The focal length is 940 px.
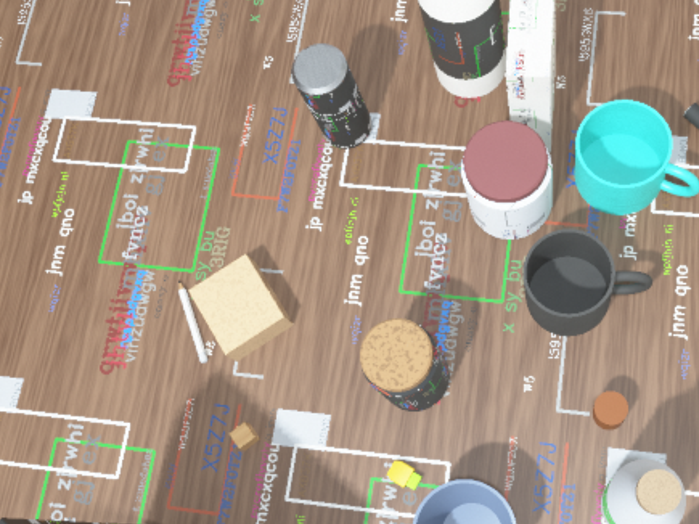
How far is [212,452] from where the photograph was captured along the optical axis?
0.940 m

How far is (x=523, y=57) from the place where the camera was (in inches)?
31.93

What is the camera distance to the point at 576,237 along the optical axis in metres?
0.854

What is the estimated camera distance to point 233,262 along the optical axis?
95.3cm

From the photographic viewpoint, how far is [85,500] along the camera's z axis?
3.126ft

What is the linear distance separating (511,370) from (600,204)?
0.186m

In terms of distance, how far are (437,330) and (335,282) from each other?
11.8 cm

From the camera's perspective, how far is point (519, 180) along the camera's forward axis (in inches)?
32.84

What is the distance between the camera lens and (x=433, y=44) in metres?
0.918

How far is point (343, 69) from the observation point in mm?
881

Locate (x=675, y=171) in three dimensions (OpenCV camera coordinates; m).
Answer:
(0.305, -0.085, 0.853)

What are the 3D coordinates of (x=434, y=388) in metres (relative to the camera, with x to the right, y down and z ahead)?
(0.077, 0.114, 0.847)

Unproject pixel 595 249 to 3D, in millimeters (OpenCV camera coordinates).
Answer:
(229, -11, 860)

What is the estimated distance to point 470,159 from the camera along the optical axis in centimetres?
85.0
